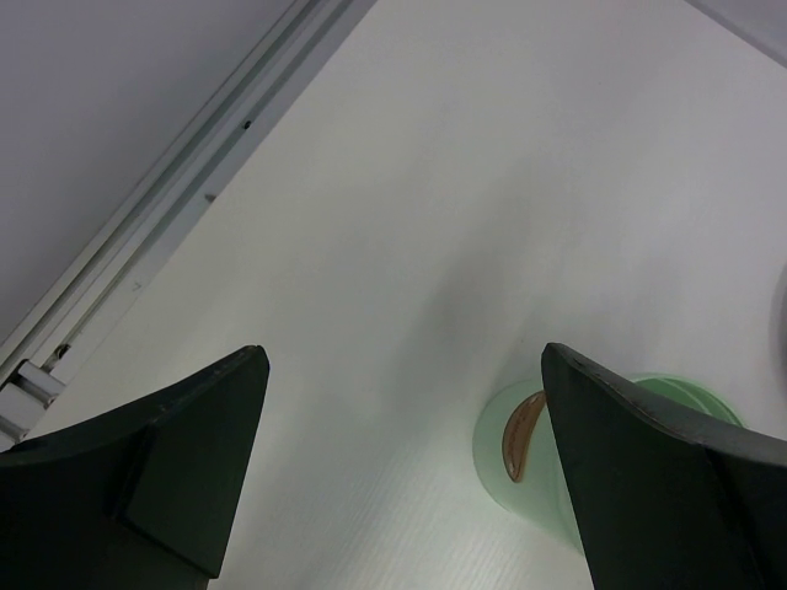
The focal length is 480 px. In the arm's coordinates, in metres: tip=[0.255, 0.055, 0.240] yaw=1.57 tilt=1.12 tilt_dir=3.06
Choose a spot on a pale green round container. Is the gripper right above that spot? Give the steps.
Pale green round container: at (539, 498)
Spot straight below the gripper: (355, 391)
Gap right in the image: about 0.091 m
Gap up in the image: about -0.061 m
Image right, in the arm's axes = (cos(yaw), sin(yaw)) = (cos(1.57), sin(1.57)) = (0.001, 1.000)
Image up, in the arm's axes = (-sin(yaw), cos(yaw)) = (-1.000, 0.001)
Move = gap right * image right + gap up * image up = 0.091 * (0.001, 1.000) + (-0.061) * (-1.000, 0.001) = (0.061, 0.091) m
New position = tip + move = (0.255, 0.055) + (0.061, 0.091) = (0.316, 0.146) m
Distance to move = sqrt(0.061^2 + 0.091^2) = 0.110 m
Lined up (within 0.02 m)? 0.110 >= 0.02, so no
